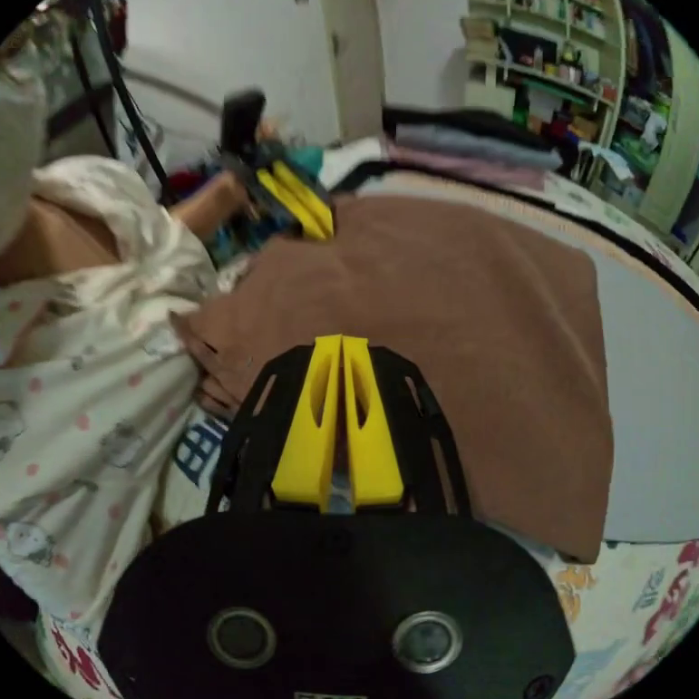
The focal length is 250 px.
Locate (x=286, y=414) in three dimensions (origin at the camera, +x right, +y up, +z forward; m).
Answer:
(-0.021, -0.022, 0.081)

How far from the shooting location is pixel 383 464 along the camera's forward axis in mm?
67

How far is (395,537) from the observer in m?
0.045

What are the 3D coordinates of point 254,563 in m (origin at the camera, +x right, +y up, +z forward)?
(-0.019, -0.044, 0.038)

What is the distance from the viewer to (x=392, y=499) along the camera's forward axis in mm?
59

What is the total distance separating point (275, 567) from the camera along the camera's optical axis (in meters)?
0.038

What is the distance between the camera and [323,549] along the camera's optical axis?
0.139 feet

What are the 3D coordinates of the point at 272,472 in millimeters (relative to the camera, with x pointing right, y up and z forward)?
(-21, -34, 64)

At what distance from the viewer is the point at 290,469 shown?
0.213 feet

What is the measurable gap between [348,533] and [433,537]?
1.9cm

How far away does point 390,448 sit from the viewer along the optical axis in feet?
0.236

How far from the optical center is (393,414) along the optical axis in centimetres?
8.2

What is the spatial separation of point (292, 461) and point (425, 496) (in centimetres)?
3.8

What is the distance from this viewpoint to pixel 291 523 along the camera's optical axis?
0.047 metres
